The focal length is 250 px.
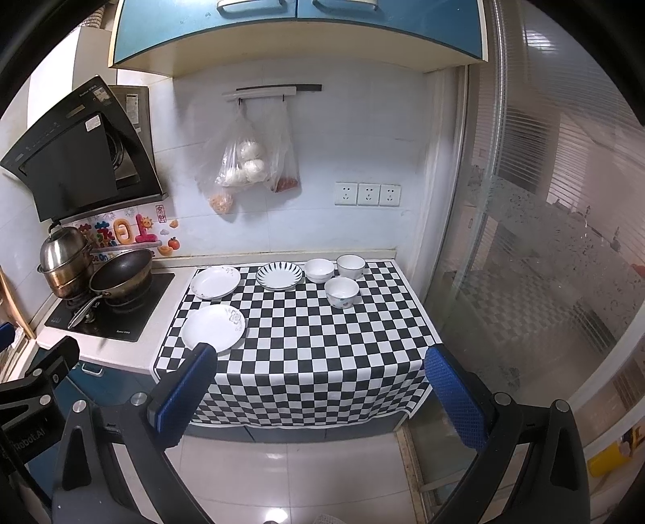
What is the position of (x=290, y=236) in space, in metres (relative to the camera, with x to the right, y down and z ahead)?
(-0.121, -0.149, 1.025)

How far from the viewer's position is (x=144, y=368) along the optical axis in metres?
0.583

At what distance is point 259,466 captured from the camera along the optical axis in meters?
0.936

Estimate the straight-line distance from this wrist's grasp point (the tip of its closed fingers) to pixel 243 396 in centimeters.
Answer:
64.9

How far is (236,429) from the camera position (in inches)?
35.39

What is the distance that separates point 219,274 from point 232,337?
15.09 inches

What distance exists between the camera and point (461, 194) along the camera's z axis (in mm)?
721

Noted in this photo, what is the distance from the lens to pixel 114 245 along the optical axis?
37.64 inches

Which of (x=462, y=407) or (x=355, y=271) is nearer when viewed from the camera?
(x=462, y=407)

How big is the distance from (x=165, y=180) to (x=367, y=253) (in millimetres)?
930

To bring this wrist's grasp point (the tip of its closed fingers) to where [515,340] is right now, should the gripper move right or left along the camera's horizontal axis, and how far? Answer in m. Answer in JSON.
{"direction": "right", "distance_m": 0.526}

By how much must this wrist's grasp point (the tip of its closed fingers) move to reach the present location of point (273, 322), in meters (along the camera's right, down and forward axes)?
(-0.149, 0.125, 0.645)

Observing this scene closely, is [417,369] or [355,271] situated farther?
[355,271]

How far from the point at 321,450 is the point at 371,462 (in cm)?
26.2

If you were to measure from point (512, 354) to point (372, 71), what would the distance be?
3.305ft

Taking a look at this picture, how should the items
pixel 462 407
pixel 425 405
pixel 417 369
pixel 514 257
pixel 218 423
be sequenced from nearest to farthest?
pixel 462 407 < pixel 514 257 < pixel 417 369 < pixel 218 423 < pixel 425 405

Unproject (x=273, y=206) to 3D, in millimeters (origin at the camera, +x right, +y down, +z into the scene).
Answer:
(-181, -256, 945)

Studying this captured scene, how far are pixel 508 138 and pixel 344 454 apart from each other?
4.792 ft

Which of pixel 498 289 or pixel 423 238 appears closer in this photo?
pixel 498 289

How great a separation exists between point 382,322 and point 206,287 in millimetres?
679

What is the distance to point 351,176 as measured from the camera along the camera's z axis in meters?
0.893

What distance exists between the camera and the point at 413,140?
2.664ft

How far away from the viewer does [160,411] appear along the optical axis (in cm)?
6.1

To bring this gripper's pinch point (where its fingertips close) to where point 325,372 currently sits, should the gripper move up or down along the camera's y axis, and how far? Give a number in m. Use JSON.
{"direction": "down", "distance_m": 0.232}

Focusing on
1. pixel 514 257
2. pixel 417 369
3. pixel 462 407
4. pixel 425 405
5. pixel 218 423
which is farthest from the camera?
pixel 425 405

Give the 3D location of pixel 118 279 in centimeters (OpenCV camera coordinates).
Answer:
(-86.7, 3.3, 81.5)

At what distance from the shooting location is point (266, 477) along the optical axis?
89.2 cm
